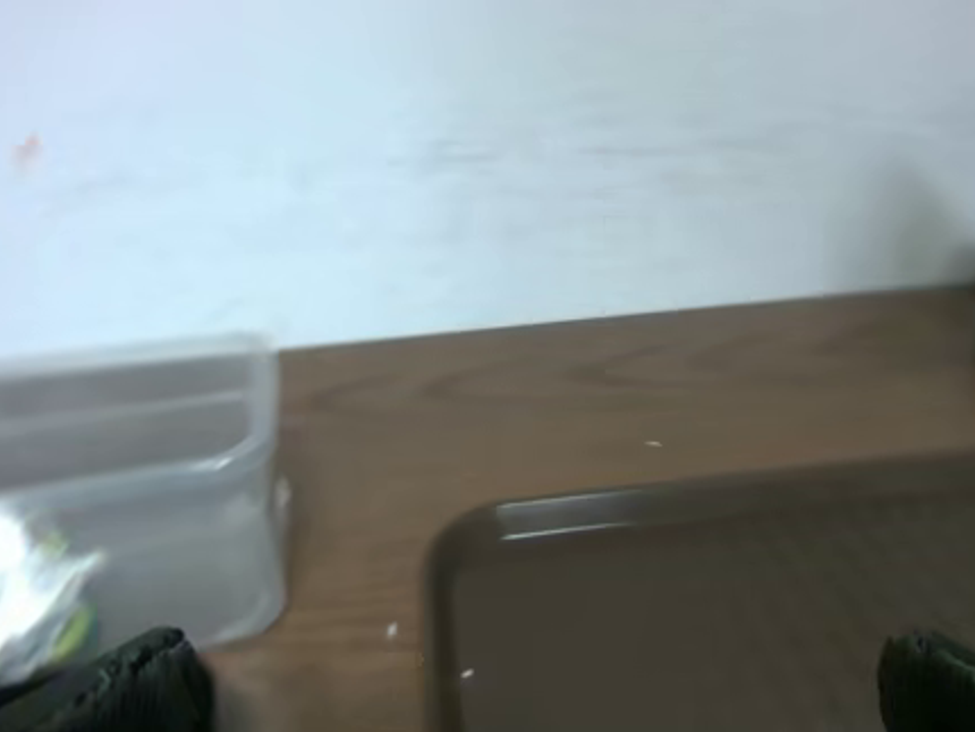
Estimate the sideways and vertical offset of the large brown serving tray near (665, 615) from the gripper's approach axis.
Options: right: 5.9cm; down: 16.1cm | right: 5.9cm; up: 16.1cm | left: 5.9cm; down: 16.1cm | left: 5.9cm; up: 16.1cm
right: 5.9cm; down: 16.1cm

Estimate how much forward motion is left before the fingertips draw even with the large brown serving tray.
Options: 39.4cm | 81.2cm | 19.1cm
19.1cm

